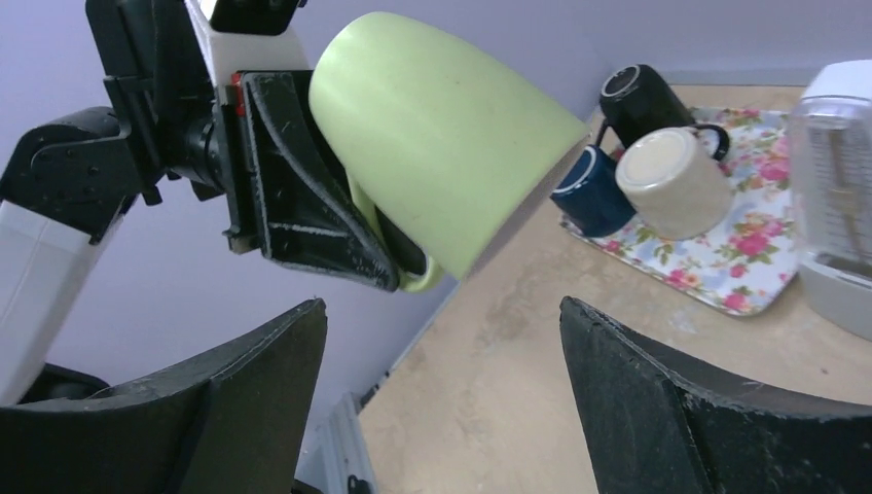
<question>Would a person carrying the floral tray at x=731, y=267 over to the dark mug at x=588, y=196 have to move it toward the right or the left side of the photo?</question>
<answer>left</answer>
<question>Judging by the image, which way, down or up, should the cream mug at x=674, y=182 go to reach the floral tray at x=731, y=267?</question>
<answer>down</answer>
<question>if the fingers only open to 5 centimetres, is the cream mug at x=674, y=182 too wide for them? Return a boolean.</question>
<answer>true</answer>
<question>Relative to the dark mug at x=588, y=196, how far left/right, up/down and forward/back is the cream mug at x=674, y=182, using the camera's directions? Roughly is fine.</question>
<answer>right 5 centimetres, up 0 centimetres, back 10 centimetres</answer>
